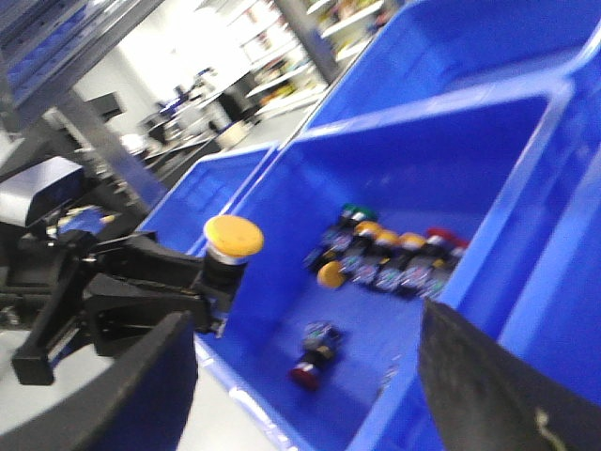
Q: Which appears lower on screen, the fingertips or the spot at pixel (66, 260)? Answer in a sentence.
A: In the picture, the fingertips appear lower than the spot at pixel (66, 260).
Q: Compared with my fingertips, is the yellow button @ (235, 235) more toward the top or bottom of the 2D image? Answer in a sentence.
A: The yellow button @ (235, 235) is closer to the top edge than the fingertips.
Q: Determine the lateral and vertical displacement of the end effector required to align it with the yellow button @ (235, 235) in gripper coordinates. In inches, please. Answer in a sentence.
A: Move the gripper 1.7 in to the left and 1.7 in down.
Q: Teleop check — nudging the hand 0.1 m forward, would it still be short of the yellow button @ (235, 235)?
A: yes
